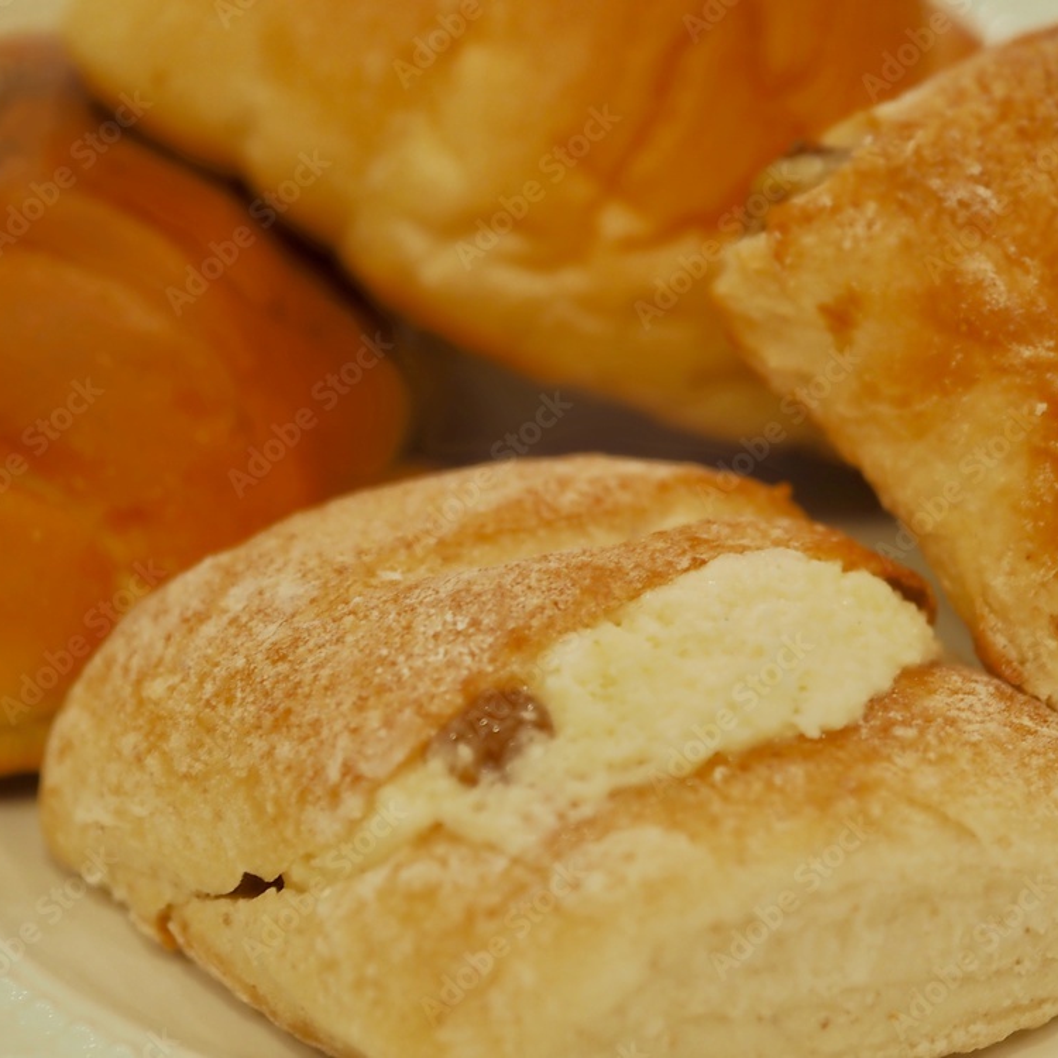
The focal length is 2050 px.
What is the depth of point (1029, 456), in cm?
15.7
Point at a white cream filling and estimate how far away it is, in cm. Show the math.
Position in the image: (680, 693)
Opposite edges: (392, 824), (900, 596)
Span in pixels = √((900 − 392)² + (824 − 596)²) = 557 px
Real span ≈ 3.9 cm
Depth = focal length × real span / span in pixels = 2050 × 3.9 / 557 = 14.4 cm
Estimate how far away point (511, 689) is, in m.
0.142
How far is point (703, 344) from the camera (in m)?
0.196
